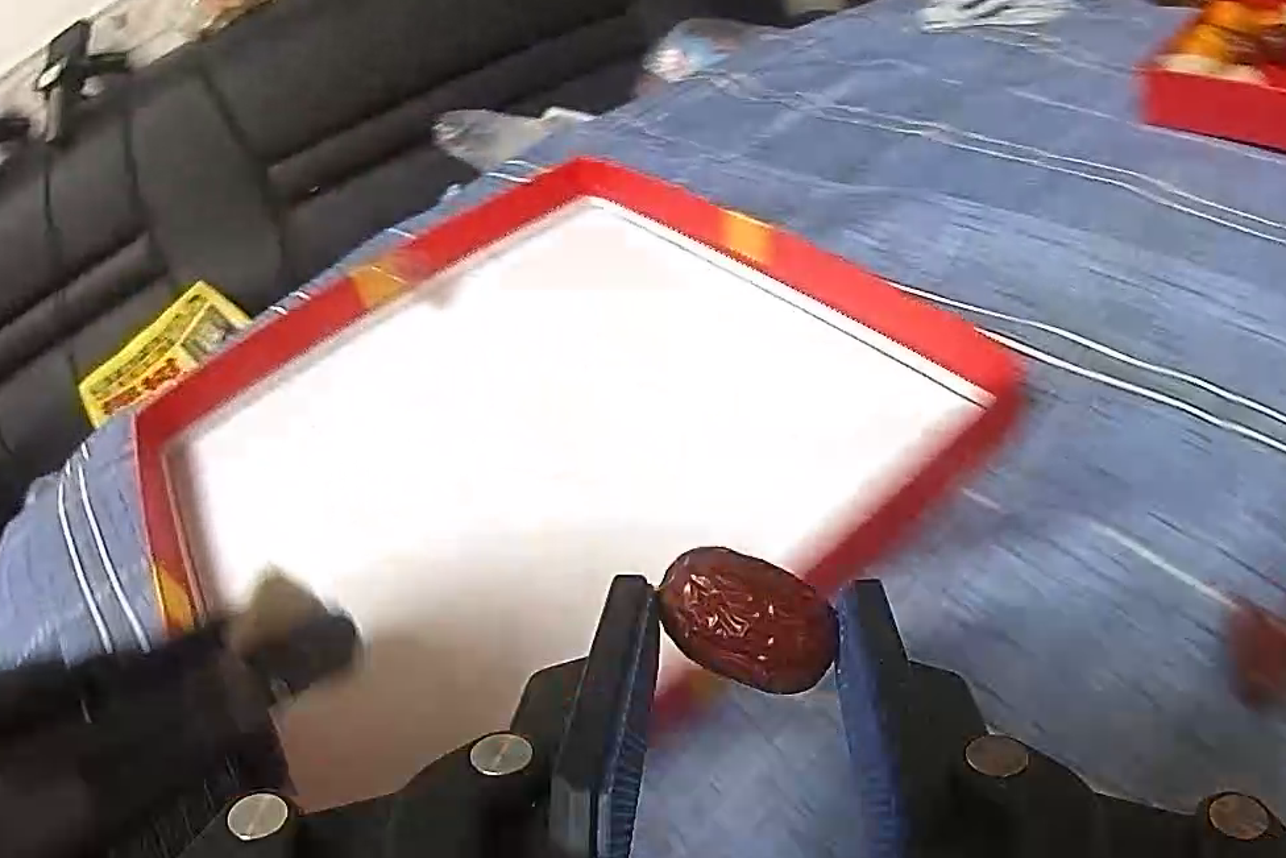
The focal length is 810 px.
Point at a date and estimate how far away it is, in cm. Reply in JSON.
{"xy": [749, 638], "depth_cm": 11.3}
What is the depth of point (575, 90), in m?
1.152
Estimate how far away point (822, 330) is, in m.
0.300
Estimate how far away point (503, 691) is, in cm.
20.7
